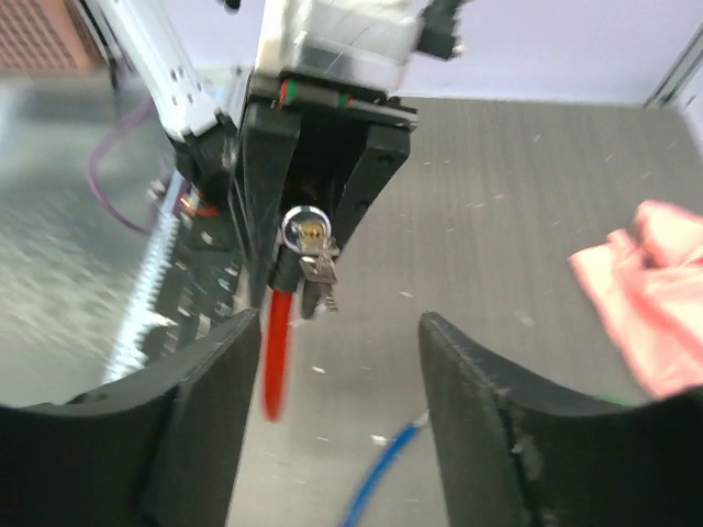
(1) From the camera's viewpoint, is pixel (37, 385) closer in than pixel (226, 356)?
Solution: no
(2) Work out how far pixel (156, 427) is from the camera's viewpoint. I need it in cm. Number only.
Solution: 6.8
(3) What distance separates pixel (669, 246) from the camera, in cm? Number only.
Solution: 53.2
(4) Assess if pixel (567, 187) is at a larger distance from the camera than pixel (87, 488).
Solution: yes
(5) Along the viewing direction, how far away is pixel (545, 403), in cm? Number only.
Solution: 7.1
